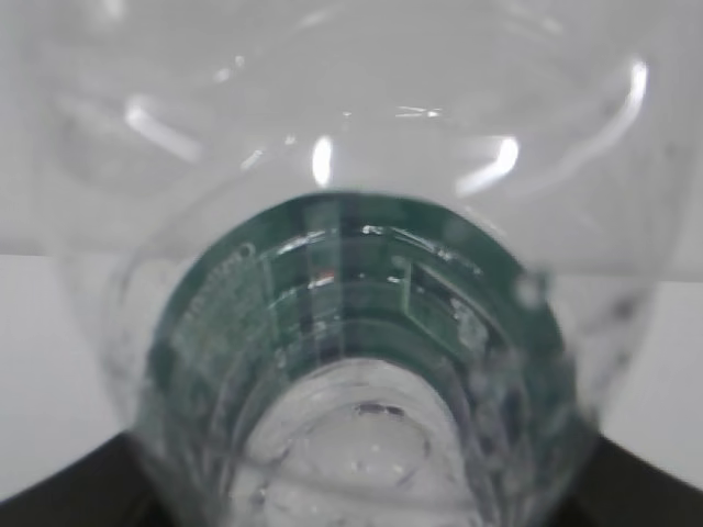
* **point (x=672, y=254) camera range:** 464 mm
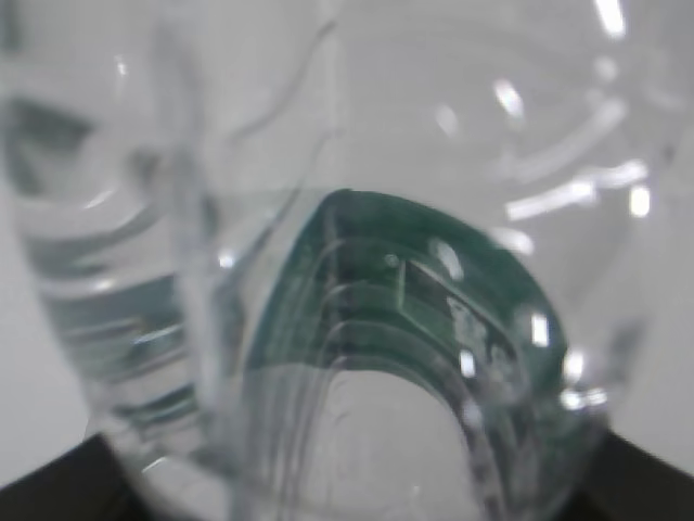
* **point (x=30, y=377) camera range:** 371 mm
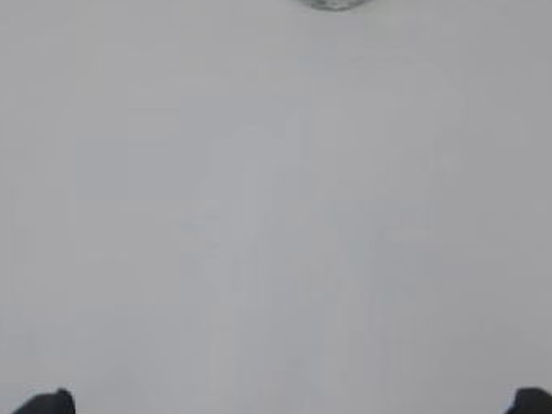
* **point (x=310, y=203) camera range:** 406 mm
